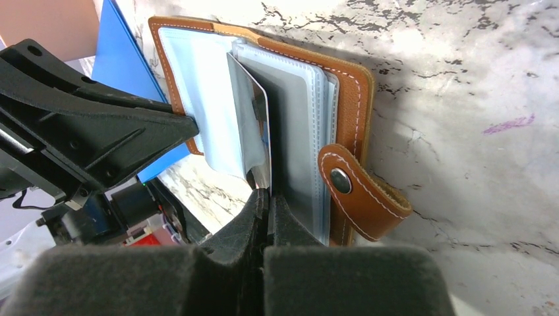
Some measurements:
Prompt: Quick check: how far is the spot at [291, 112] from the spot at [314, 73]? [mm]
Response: 23 mm.

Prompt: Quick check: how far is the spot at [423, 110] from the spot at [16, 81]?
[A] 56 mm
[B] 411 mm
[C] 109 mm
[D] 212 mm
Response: [D] 212 mm

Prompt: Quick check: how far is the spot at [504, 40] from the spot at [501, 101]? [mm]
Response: 15 mm.

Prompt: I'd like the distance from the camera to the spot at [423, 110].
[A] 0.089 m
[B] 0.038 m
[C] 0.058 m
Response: [A] 0.089 m

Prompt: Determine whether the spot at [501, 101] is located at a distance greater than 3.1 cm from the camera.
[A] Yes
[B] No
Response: [A] Yes

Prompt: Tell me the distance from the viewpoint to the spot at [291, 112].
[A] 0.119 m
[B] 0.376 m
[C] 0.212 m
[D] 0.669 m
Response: [A] 0.119 m

